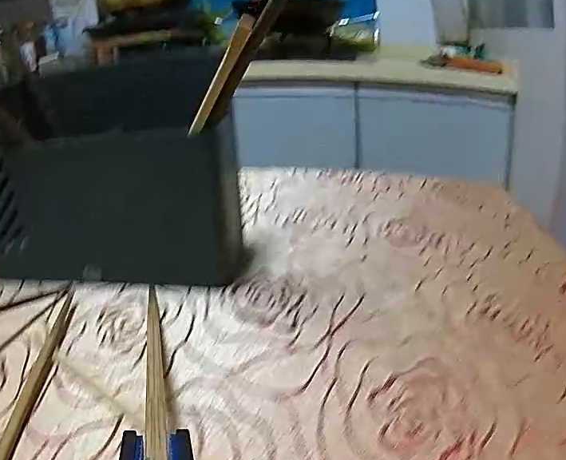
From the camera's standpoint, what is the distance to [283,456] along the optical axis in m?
0.204

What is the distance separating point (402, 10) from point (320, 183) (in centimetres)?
123.3

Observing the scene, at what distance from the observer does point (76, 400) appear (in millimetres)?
232

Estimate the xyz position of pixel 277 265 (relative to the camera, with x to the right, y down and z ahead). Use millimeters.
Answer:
(-4, 27, 380)

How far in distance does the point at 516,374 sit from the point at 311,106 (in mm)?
954

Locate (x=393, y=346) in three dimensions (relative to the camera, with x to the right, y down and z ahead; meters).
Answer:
(0.068, 0.066, 0.285)

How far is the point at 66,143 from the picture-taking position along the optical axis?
30.8cm

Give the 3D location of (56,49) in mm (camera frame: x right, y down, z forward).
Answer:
(-727, -656, 1496)

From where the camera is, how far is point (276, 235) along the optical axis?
433mm

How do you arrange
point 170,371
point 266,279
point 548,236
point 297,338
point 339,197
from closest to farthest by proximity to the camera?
1. point 170,371
2. point 297,338
3. point 266,279
4. point 548,236
5. point 339,197

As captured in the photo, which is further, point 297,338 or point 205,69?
point 205,69

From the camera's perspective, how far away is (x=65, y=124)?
1.133 feet

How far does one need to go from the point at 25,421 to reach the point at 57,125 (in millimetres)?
227

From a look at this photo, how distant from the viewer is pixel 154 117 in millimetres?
341

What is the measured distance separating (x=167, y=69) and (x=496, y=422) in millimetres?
297

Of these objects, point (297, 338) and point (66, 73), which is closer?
point (297, 338)

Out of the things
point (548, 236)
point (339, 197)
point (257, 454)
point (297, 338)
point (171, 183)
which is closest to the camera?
point (257, 454)

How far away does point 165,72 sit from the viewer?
327 millimetres

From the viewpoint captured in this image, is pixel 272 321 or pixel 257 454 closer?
pixel 257 454

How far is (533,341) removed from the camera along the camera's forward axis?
290 mm

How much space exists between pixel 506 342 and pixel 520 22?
39.53 inches

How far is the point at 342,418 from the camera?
0.228 meters

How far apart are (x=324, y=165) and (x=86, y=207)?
909 millimetres
